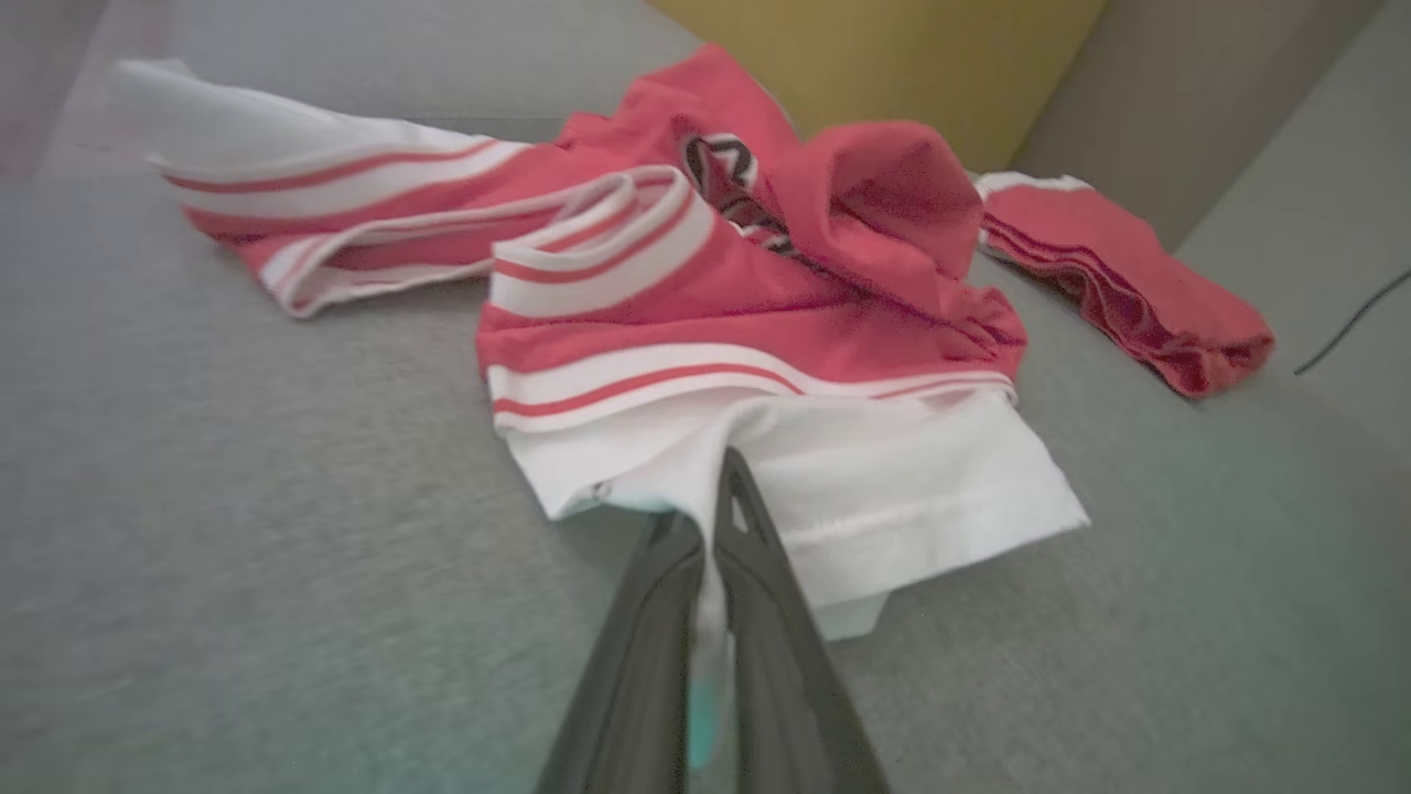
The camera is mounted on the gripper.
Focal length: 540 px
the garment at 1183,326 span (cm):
18.8
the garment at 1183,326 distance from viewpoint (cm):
25.7
